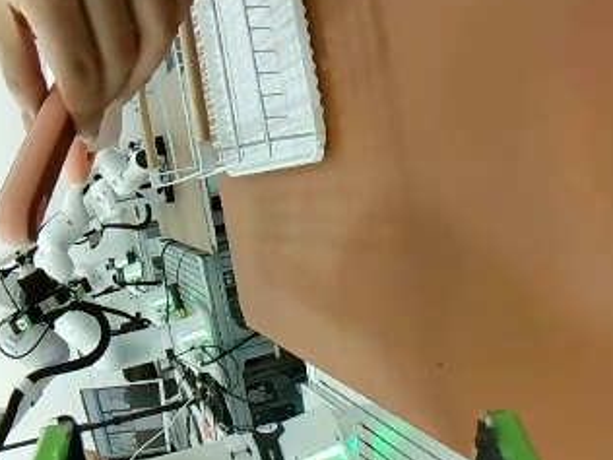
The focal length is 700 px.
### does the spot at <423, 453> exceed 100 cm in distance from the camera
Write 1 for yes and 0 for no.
0

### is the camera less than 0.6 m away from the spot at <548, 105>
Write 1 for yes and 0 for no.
1

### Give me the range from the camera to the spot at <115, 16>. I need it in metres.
0.360 m

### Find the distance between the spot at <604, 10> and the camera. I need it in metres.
0.350 m

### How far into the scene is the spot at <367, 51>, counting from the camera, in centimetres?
62.6 cm

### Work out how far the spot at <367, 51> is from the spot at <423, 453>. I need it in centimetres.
50.5 cm

